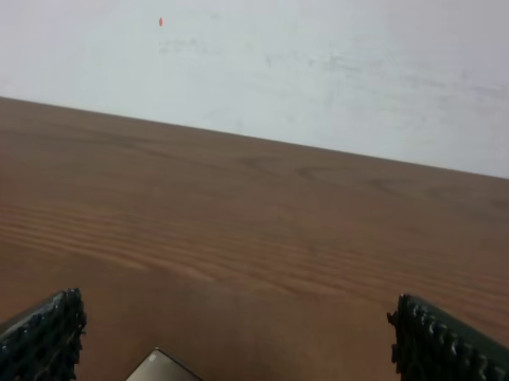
How big is the sideways gap from the hand to the phone, and which way? No need to be exact.
=> Left by 6 centimetres.
how far up or down should you move the gripper, in its own frame, to line up on the phone? No need to be exact.
=> Down by 14 centimetres.
how much further forward from the jaw tips to the phone
No need to be exact.
=> 9 centimetres.
